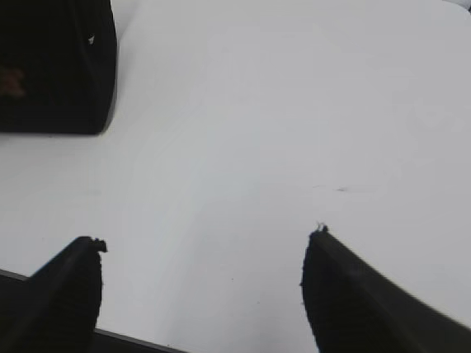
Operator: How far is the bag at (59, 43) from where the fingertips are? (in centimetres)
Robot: about 27.4cm
